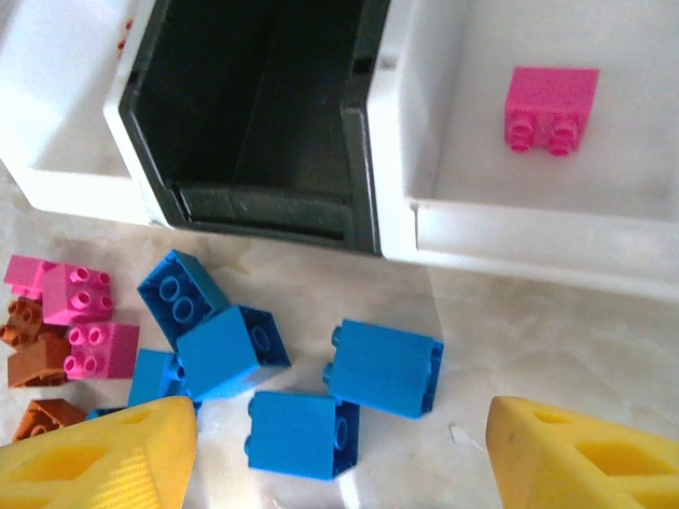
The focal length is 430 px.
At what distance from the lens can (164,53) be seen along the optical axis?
19.8cm

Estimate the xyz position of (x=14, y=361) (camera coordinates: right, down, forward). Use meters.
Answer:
(-0.189, 0.062, 0.243)

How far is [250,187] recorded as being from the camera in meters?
0.196

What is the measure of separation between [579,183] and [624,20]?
0.082 m

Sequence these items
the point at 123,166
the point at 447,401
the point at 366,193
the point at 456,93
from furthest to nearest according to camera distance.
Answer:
1. the point at 123,166
2. the point at 456,93
3. the point at 447,401
4. the point at 366,193

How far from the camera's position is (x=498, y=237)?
156 millimetres

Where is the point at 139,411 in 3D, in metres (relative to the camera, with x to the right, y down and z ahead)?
(-0.039, 0.031, 0.081)

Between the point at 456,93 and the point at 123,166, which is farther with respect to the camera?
the point at 123,166

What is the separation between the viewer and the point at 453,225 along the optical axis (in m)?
0.161

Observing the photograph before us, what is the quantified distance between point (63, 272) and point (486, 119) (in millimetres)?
251

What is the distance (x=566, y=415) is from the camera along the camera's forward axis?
0.261 ft

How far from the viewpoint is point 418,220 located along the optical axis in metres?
0.164

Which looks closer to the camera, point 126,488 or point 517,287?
point 126,488

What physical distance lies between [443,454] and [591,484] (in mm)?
132

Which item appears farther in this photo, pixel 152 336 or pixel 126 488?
pixel 152 336

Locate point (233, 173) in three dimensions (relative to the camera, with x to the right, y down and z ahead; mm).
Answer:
(-63, -48, 253)

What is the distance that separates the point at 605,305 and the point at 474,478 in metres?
0.089

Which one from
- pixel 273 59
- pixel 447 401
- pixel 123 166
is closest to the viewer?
pixel 447 401

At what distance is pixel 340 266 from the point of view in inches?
8.60

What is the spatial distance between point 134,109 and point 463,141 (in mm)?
154

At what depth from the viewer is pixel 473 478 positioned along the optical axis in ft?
0.565

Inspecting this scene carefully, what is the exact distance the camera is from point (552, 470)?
0.220 feet

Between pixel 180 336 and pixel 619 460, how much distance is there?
0.650ft
